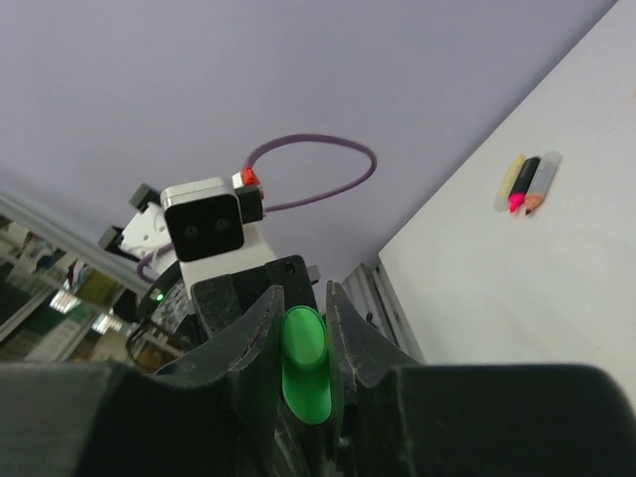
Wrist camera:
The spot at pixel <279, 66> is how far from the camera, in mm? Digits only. 642
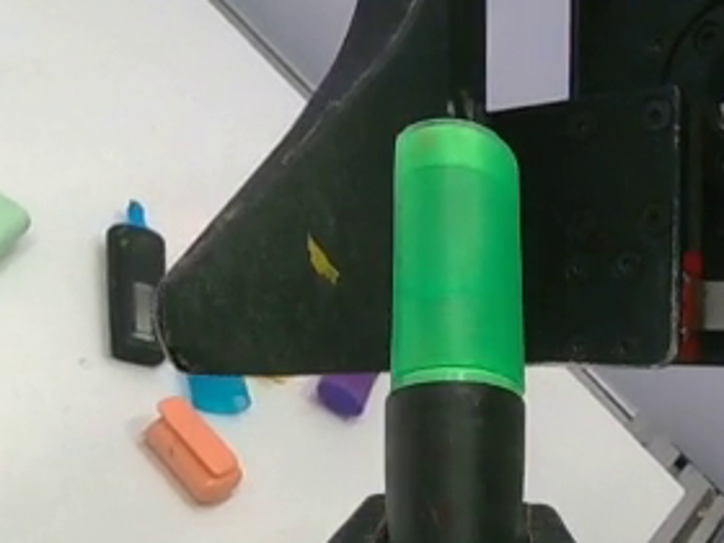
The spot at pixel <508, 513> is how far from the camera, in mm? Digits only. 114
